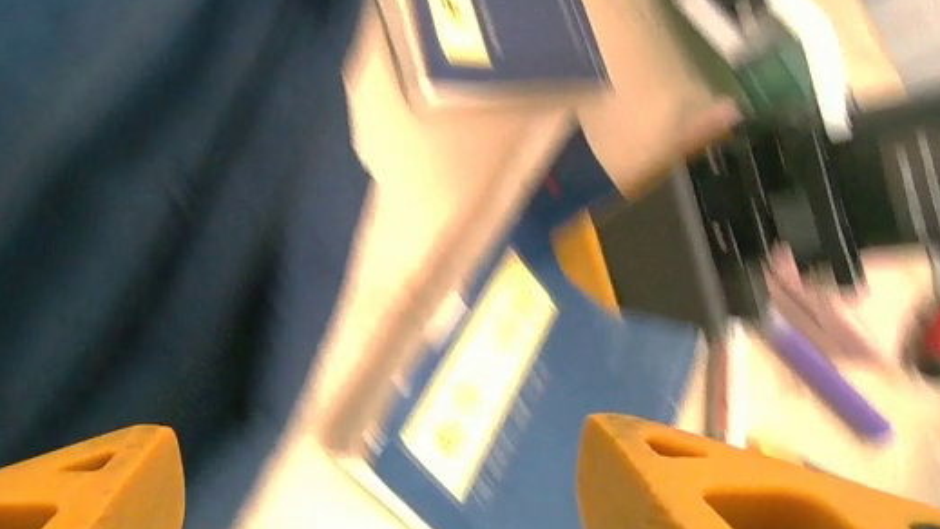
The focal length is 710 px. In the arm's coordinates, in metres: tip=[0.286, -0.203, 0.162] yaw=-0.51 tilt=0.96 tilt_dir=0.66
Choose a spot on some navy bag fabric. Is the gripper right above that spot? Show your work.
Navy bag fabric: at (78, 187)
Going straight down, the gripper lands at: (136, 473)
Offset right in the image ≈ -0.035 m
Offset up in the image ≈ 0.061 m
Image right, in the arm's axes = (cos(yaw), sin(yaw)) = (cos(-0.51), sin(-0.51)) = (0.873, -0.488)
Image up, in the arm's axes = (-sin(yaw), cos(yaw)) = (0.488, 0.873)
Move = offset right × image right + offset up × image up = -0.035 × (0.873, -0.488) + 0.061 × (0.488, 0.873) = (-0.001, 0.070) m
Target = tip + move = (0.286, -0.203) + (-0.001, 0.070) = (0.285, -0.133) m
Distance to move = √((-0.001)² + 0.070²) = 0.070 m
Lined up (within 0.02 m)? 0.070 ≥ 0.02, so no
